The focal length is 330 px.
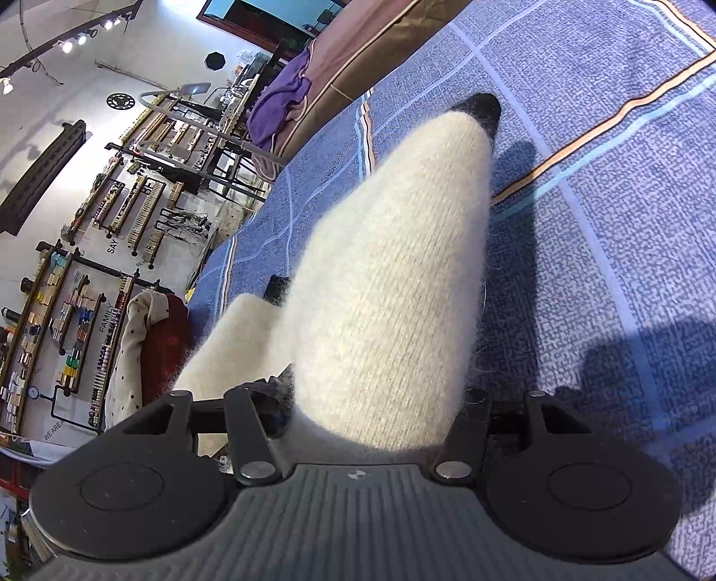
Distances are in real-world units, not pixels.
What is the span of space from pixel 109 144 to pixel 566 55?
5032 mm

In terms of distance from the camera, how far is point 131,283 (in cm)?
272.1

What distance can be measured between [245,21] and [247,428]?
6.42 metres

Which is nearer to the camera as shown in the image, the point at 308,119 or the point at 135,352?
the point at 135,352

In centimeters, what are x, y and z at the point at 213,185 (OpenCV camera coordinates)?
(-204.9, -153.5, 415.8)

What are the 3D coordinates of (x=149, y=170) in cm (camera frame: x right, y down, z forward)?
(-278.5, -165.4, 356.8)

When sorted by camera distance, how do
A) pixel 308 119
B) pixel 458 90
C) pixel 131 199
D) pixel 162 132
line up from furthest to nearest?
pixel 162 132 > pixel 131 199 > pixel 308 119 > pixel 458 90

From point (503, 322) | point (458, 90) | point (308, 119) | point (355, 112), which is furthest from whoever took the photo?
point (308, 119)

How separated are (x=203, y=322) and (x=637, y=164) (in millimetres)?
563

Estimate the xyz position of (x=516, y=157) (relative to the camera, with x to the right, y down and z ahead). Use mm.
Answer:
(91, -83, 176)

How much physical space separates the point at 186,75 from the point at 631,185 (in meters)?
6.76

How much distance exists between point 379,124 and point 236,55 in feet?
20.12

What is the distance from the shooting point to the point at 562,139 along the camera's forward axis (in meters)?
0.15

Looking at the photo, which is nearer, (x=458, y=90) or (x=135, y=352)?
(x=458, y=90)

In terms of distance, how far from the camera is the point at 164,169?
12.191ft

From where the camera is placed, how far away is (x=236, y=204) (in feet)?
12.70

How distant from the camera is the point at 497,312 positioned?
0.16m

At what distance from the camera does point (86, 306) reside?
7.400ft

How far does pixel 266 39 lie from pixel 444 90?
20.110ft

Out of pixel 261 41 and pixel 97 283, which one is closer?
pixel 97 283

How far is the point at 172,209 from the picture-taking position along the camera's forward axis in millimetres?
3510

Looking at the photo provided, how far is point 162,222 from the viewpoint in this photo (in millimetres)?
3342

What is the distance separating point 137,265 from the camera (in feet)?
9.56
